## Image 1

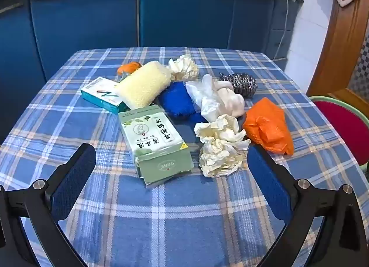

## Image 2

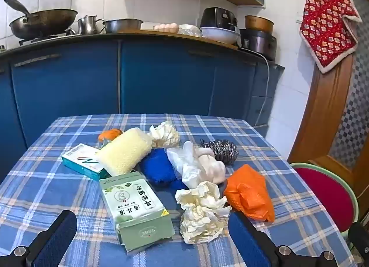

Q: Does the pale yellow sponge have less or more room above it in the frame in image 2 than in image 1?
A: more
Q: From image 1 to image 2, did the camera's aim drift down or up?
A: up
